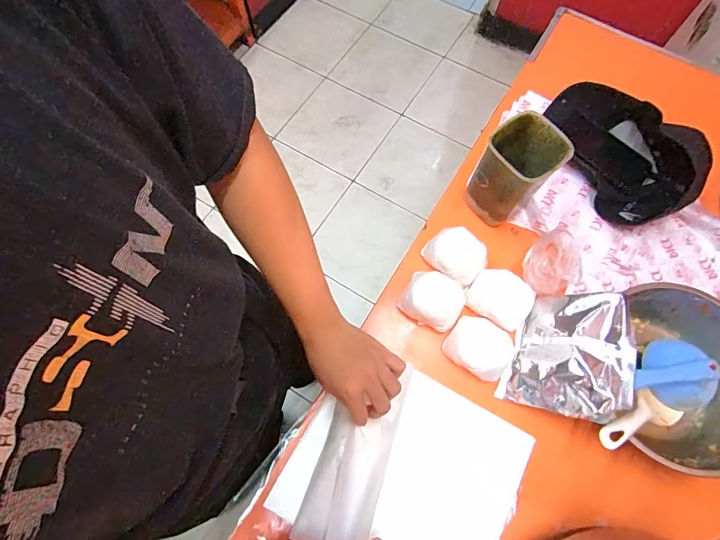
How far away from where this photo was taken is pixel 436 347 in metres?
0.579

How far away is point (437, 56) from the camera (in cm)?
188.5

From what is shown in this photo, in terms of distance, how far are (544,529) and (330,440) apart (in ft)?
0.956

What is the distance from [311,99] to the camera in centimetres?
176.3

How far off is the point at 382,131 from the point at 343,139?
0.580 ft

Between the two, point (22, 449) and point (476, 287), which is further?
point (476, 287)

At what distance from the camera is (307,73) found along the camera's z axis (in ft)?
5.945

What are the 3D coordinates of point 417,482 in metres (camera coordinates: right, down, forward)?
(0.078, 0.292, 0.538)

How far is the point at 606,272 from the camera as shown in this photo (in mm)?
623

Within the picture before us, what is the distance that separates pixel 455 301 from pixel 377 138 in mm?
1306

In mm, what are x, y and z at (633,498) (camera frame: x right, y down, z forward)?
(345, 288, 494)

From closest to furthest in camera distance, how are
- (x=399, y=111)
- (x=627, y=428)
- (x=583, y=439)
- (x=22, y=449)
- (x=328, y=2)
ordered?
(x=22, y=449)
(x=627, y=428)
(x=583, y=439)
(x=399, y=111)
(x=328, y=2)

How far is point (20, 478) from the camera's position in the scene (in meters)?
0.174

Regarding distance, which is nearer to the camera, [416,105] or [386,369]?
[386,369]

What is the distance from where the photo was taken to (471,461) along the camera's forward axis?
538 millimetres

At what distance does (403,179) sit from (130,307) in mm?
1493

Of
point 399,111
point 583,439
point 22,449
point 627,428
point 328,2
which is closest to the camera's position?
point 22,449

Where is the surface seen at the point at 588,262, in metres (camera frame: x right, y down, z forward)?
(0.365, -0.012, 0.627)

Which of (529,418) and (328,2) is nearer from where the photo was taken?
(529,418)

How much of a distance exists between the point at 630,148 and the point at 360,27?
5.317 feet

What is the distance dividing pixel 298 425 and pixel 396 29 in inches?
77.73

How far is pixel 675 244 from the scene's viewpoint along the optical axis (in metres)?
0.652

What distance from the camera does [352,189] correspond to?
1.604 m
